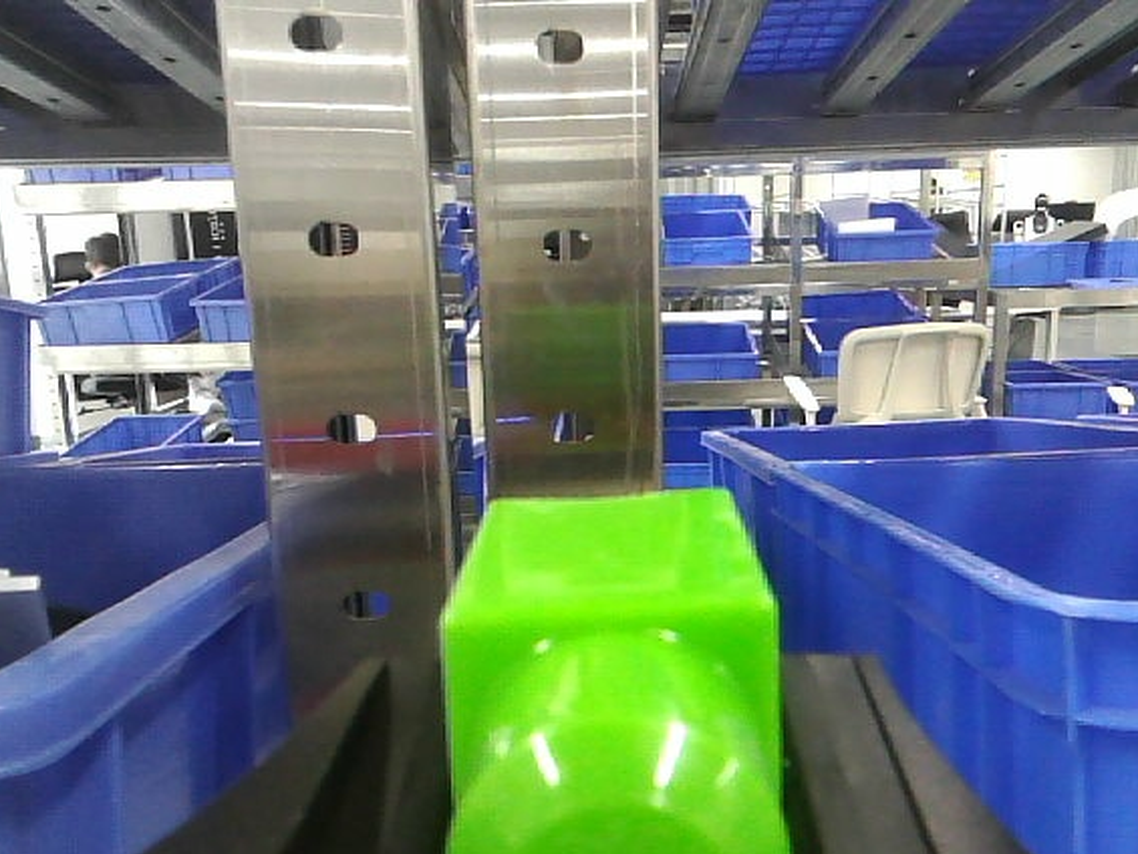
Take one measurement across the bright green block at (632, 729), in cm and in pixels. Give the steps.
True size ≈ 3.0 cm
Edges: (451, 732), (779, 727)
Size in pixels = √((779 − 451)² + (732 − 727)²) = 328 px
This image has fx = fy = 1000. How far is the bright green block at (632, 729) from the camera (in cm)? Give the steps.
Distance = focal length × true size / size in pixels = 1000 × 3.0 / 328 = 9.1 cm
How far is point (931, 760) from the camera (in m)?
0.093
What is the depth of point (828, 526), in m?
0.440
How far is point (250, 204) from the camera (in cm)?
23.9
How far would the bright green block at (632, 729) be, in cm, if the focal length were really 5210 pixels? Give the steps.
Distance = focal length × true size / size in pixels = 5210 × 3.0 / 328 = 47.7 cm
